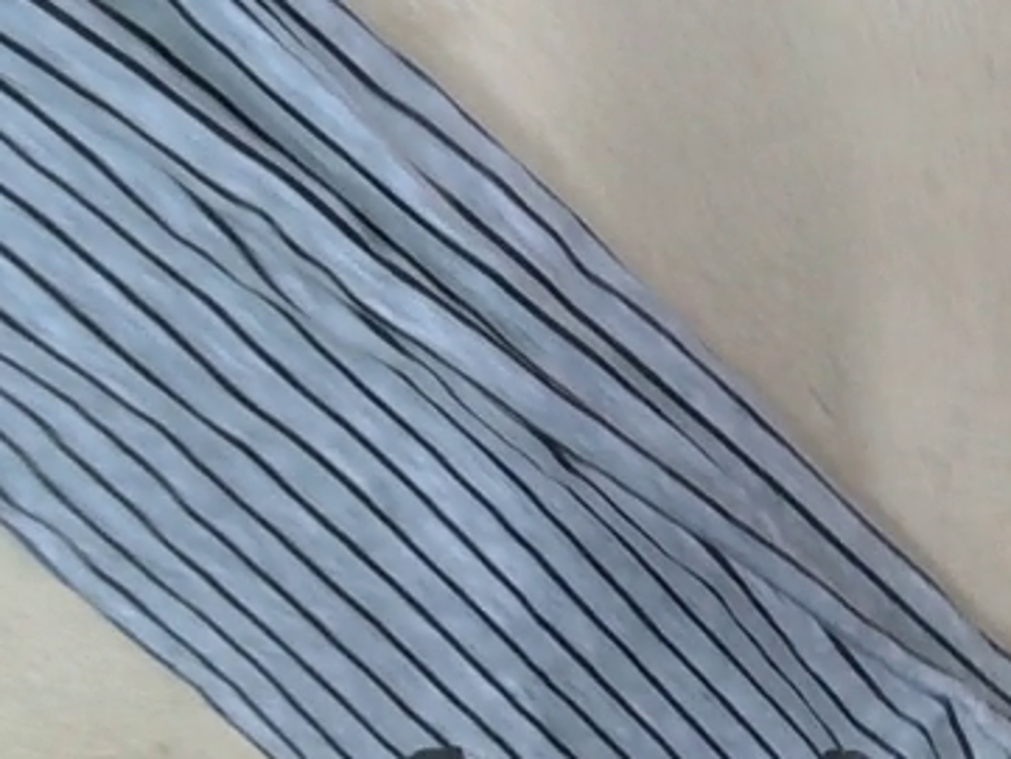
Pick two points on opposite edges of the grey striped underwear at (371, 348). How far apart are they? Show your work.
True size ≈ 9.3 cm
Endpoints: (138, 638), (520, 165)
Size in the image = √((520 − 138)² + (638 − 165)²) = 608 px
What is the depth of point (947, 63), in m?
0.168
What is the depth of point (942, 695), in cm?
19.8
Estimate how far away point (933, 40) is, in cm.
16.7
